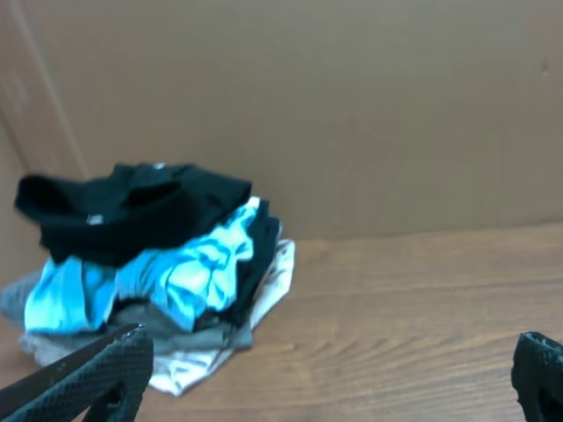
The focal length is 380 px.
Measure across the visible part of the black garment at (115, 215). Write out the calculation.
Actual size ≈ 22.0 cm
Edge pixels: (40, 225), (247, 199)
Apparent size = √((247 - 40)² + (225 - 199)²) = 209 px
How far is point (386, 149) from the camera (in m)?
0.590
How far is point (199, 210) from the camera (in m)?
0.398
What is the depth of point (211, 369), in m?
0.399
